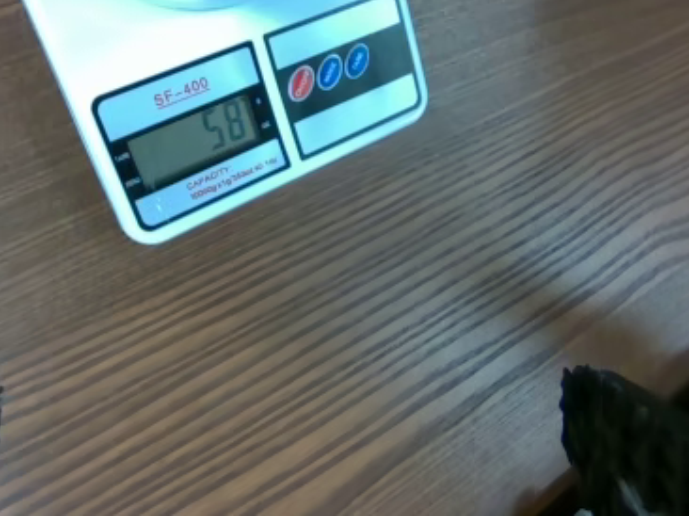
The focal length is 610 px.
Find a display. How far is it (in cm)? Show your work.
Pixel: (187, 145)
Edge pixels: (138, 166), (253, 119)
Apparent size = sqrt((253 - 138)**2 + (166 - 119)**2) = 124 px
Real size ~ 4.9 cm
Depth = focal length * real size / apparent size = 610 * 4.9 / 124 = 24.1 cm
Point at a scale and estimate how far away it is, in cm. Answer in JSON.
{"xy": [228, 89], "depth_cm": 24.2}
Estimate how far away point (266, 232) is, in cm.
27.5
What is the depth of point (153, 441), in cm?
25.9
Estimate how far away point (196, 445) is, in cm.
26.8
